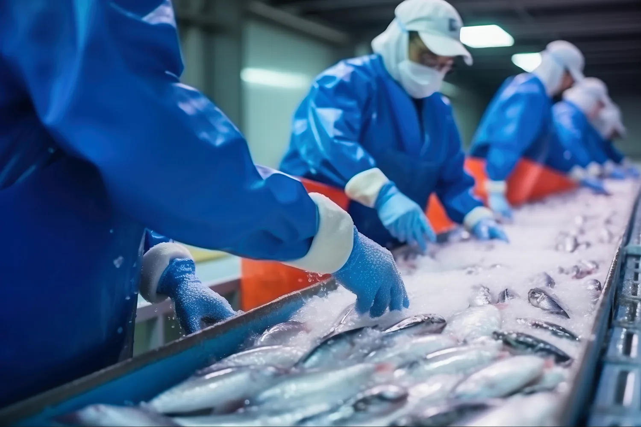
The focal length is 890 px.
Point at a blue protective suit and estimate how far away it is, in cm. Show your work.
Location: (378, 139)
Opposite edges: (303, 100), (480, 202)
Apparent span = √((480 - 303)² + (202 - 100)²) = 204 px
True span ≈ 52.8 cm
Distance from the camera = focal length × true span / apparent span = 890 × 52.8 / 204 = 230.4 cm
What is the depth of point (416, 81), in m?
2.309
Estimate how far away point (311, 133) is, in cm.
219.8
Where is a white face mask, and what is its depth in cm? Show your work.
Location: (419, 79)
Opposite edges: (398, 71), (439, 87)
Apparent span = √((439 - 398)² + (87 - 71)²) = 44 px
True span ≈ 11.7 cm
Distance from the camera = focal length × true span / apparent span = 890 × 11.7 / 44 = 236.7 cm
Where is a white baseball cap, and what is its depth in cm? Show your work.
Location: (568, 57)
Opposite edges: (552, 42), (584, 77)
Apparent span = √((584 - 552)² + (77 - 42)²) = 47 px
True span ≈ 20.3 cm
Distance from the camera = focal length × true span / apparent span = 890 × 20.3 / 47 = 384.4 cm
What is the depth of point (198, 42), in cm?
460.3
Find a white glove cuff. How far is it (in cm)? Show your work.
Location: (328, 238)
Opposite edges: (320, 273), (336, 204)
Apparent span = √((336 - 320)² + (273 - 204)²) = 71 px
True span ≈ 11.9 cm
Distance from the camera = focal length × true span / apparent span = 890 × 11.9 / 71 = 149.2 cm
